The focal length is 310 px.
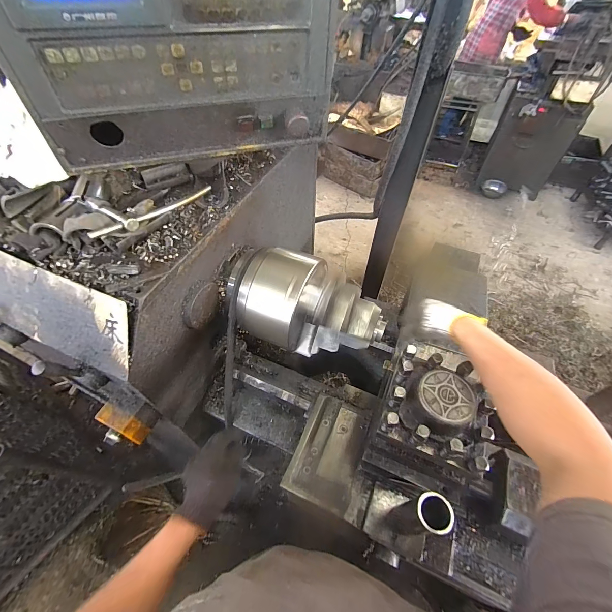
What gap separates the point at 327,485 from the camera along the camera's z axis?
1.846 ft

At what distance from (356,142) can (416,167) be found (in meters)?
1.585

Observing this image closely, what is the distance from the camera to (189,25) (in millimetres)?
404

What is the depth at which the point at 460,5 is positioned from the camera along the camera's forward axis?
602 millimetres

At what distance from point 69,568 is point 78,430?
478mm

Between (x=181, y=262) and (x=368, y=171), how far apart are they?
7.228 feet

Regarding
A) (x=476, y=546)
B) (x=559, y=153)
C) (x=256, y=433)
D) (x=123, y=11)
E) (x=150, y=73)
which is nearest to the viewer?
(x=123, y=11)

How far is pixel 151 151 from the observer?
49.8 centimetres

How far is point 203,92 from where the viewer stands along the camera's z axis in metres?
0.463

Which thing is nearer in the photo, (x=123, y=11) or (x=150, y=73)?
(x=123, y=11)

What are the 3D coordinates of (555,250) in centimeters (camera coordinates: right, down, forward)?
(171.9, -38.0, 209.9)

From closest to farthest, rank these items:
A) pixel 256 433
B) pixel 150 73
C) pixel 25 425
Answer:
pixel 150 73, pixel 256 433, pixel 25 425

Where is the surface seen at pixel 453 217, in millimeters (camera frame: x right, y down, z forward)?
(1183, -706, 2443)

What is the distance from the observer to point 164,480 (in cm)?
62.8

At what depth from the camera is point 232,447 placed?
1.805 feet

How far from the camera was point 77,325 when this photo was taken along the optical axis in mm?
482

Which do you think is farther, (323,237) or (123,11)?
(323,237)

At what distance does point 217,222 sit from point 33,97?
0.283 meters

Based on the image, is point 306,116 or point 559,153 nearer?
point 306,116

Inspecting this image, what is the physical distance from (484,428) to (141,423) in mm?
588

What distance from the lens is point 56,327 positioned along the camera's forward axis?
49.9 cm

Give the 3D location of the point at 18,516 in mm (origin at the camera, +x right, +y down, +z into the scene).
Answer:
(-989, 722, 1047)

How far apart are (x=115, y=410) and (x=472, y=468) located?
0.603 metres
